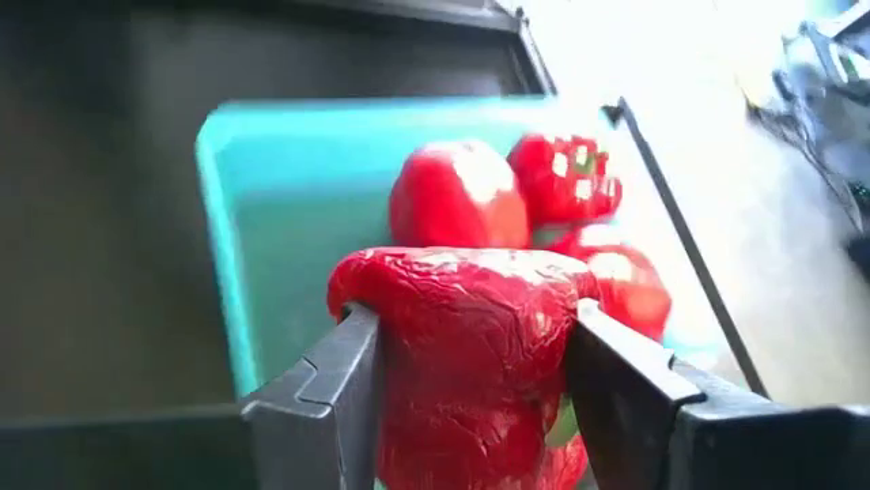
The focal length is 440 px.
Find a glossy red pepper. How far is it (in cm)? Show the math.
Position in the image: (457, 204)
Opposite edges: (392, 194), (519, 194)
Apparent size = 519 − 392 = 127 px
Physical size ≈ 6.4 cm
Distance = focal length × physical size / apparent size = 440 × 6.4 / 127 = 22.2 cm
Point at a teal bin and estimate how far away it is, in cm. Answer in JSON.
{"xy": [301, 158], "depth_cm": 25.6}
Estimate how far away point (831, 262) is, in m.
1.994
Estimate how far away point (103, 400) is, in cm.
19.5
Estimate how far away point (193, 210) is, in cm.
24.3
